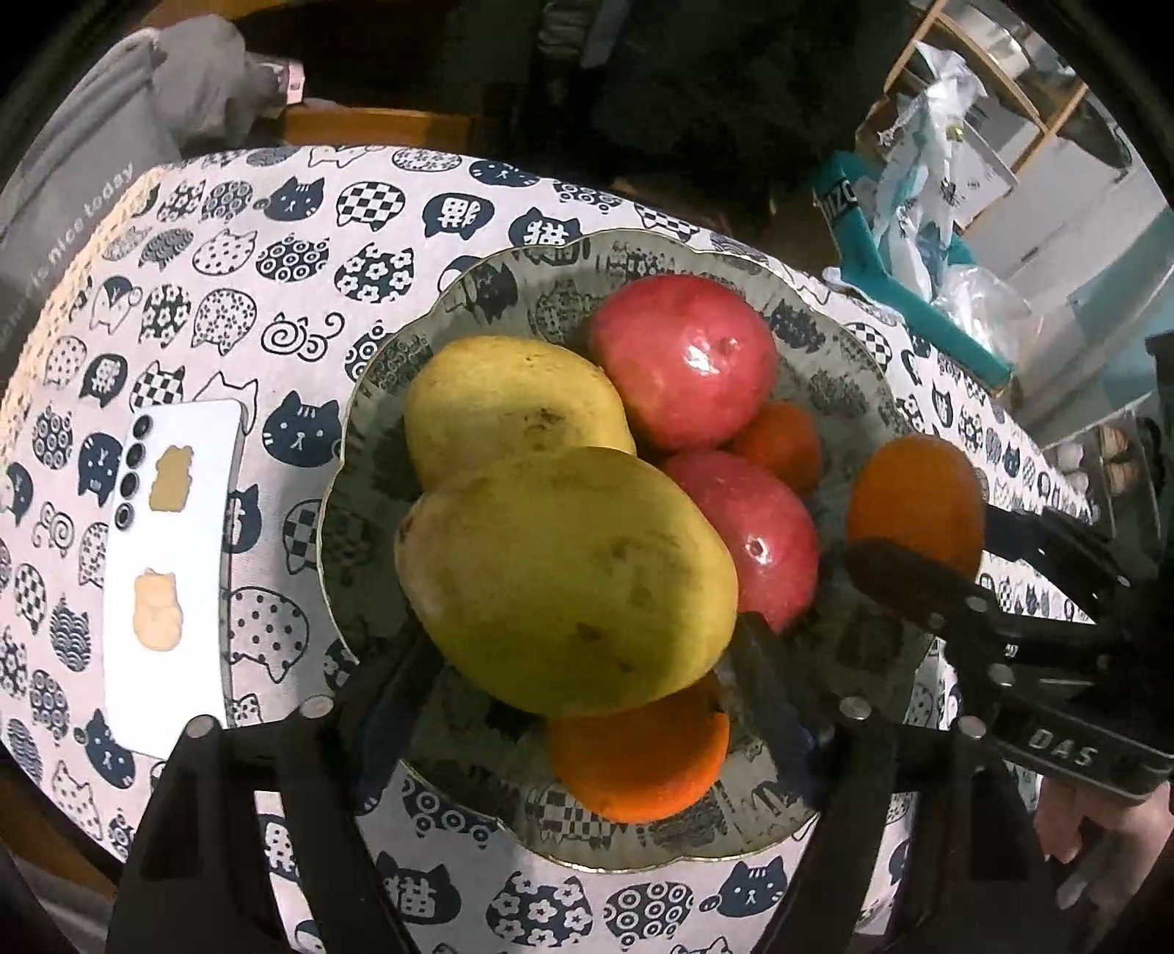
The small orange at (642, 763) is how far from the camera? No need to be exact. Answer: 11 centimetres.
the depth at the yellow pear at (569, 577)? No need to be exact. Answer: 7 centimetres.
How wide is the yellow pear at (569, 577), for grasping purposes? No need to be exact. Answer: 6 centimetres.
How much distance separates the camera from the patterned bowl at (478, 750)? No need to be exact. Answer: 14 centimetres.
